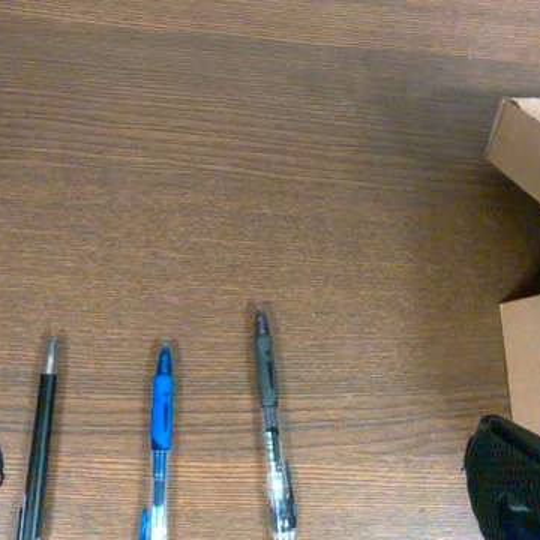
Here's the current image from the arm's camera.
The fingertips would draw even with the black pen at (30, 515) after a forward move of 4.2 in.
The lateral correction needed for the black pen at (30, 515) is to the left.
From the hand's current position, the grey pen at (279, 470) is to the right.
